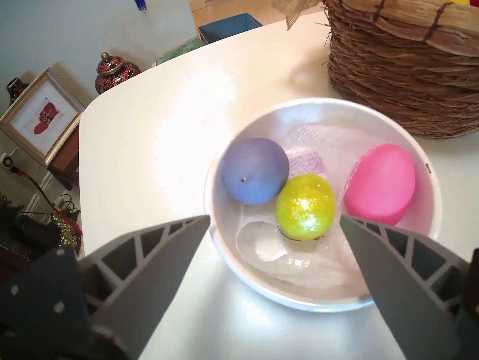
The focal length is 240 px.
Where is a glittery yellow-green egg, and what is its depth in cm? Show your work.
Pixel: (304, 207)
Edges: (305, 173), (305, 240)
Span in the image = 240 - 173 = 67 px
Actual span: about 3.8 cm
Depth = focal length * actual span / span in the image = 240 * 3.8 / 67 = 13.6 cm
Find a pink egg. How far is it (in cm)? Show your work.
Pixel: (379, 183)
Edges: (350, 174), (415, 190)
Span in the image = sqrt((415 - 350)^2 + (190 - 174)^2) = 67 px
Actual span: about 3.8 cm
Depth = focal length * actual span / span in the image = 240 * 3.8 / 67 = 13.6 cm
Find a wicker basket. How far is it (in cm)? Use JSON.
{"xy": [433, 76], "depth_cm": 16.1}
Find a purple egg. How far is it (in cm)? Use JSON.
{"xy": [254, 175], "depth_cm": 14.0}
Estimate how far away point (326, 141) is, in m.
0.19
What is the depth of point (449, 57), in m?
0.14
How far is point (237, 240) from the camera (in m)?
0.14
